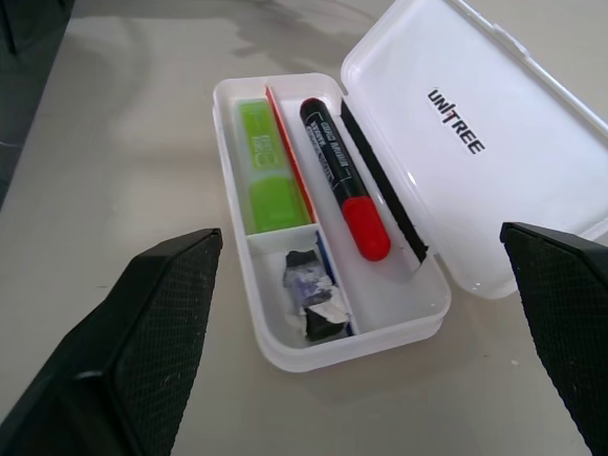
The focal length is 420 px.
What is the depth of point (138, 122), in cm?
27.5
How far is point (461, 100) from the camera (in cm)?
22.1
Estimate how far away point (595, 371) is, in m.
0.07
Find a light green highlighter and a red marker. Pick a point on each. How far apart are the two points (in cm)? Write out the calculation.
Light green highlighter: pixel (276, 199), depth: about 22.3 cm
Red marker: pixel (357, 207), depth: about 22.1 cm
Difference across the image: about 4.4 cm
Depth difference = 22.3 - 22.1 = 0.2 cm
Straight-line distance = sqrt(difference across the image^2 + depth difference^2) = sqrt(4.4^2 + 0.2^2) = 4.4 cm
